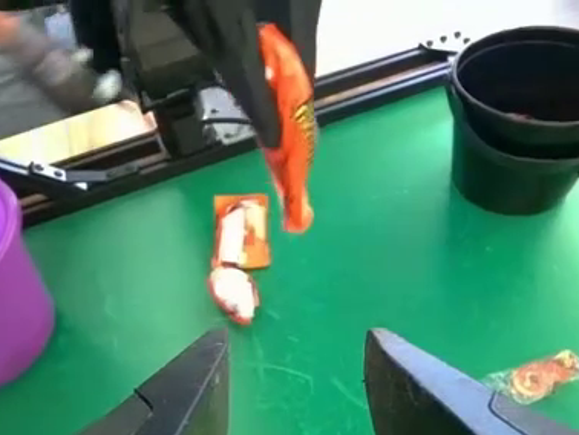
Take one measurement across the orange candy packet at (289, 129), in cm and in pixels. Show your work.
Physical size ≈ 7.7 cm
Edge pixels: (287, 38), (292, 231)
Size in pixels = √((292 - 287)² + (231 - 38)²) = 193 px
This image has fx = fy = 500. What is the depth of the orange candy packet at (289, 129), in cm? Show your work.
Distance from the camera = focal length × physical size / size in pixels = 500 × 7.7 / 193 = 19.9 cm
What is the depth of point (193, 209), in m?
0.530
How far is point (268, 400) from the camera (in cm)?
39.0
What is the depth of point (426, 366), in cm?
8.4
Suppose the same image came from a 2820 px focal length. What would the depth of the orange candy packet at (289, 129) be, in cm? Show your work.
Distance from the camera = focal length × physical size / size in pixels = 2820 × 7.7 / 193 = 112.5 cm
